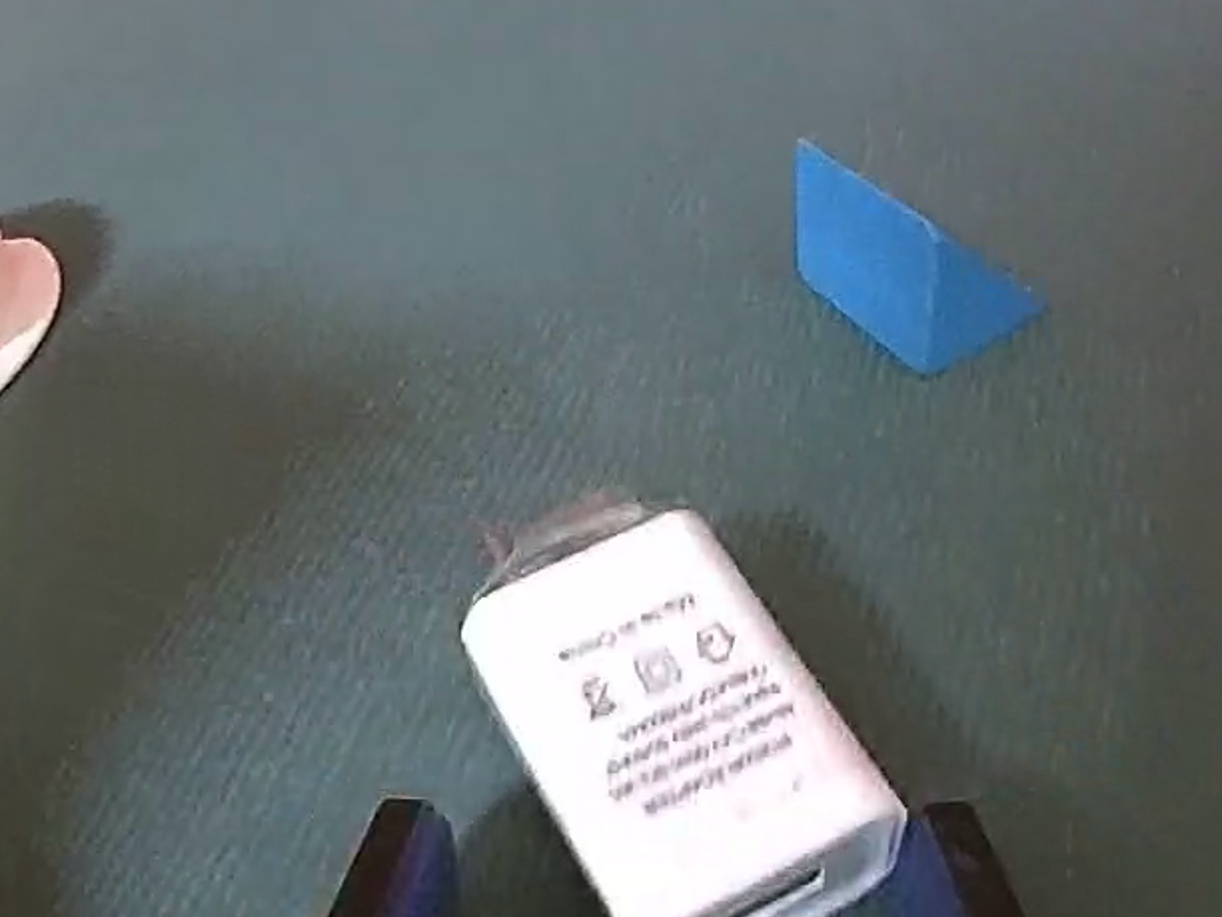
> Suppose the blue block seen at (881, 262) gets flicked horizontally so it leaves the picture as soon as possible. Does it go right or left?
right
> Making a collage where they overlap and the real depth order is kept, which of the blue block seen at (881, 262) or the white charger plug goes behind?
the blue block
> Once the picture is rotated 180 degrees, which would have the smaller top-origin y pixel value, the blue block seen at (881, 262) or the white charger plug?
the white charger plug
